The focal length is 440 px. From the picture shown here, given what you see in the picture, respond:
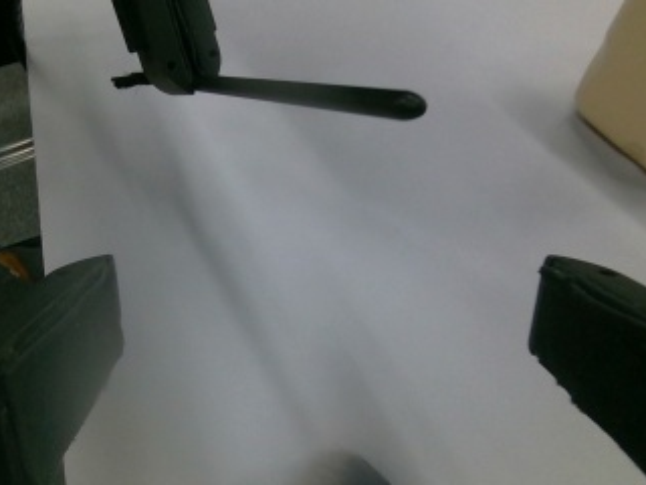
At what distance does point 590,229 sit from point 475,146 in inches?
2.80

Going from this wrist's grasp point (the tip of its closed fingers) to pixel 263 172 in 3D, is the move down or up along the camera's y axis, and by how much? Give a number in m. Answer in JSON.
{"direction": "up", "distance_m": 0.045}

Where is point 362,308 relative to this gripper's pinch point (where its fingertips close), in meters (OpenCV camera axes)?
(0.018, 0.023, 0.085)

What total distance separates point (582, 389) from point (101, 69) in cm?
33.5

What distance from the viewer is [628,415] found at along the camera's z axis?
0.075 m

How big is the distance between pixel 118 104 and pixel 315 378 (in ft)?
0.728

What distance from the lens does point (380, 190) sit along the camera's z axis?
23.4 centimetres

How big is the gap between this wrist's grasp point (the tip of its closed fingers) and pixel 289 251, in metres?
0.103

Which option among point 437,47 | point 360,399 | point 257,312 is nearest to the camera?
point 360,399

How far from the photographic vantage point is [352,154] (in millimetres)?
249

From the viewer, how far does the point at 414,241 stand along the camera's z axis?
0.216 metres

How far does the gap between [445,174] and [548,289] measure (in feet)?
0.521

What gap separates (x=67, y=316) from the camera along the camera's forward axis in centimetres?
6.6

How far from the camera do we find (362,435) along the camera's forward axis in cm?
16.8

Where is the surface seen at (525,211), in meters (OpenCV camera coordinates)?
(0.100, -0.016, 0.225)

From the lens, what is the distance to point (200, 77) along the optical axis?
0.491 ft

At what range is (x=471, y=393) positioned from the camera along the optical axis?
0.177 m

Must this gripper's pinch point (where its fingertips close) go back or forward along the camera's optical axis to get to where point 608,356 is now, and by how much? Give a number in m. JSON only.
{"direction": "back", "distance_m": 0.036}

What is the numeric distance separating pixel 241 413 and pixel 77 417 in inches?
4.34

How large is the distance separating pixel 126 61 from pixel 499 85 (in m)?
0.255

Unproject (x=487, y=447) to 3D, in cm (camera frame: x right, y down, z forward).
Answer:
(6.0, 7.5, 16.6)

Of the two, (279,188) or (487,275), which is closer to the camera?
(487,275)

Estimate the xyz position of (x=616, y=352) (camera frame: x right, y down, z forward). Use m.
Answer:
(0.048, 0.018, 0.075)

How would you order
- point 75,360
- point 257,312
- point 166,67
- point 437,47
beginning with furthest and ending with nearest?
point 437,47
point 257,312
point 166,67
point 75,360

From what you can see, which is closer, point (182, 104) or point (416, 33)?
point (182, 104)

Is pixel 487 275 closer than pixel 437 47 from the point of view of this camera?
Yes

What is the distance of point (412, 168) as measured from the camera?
0.243 m
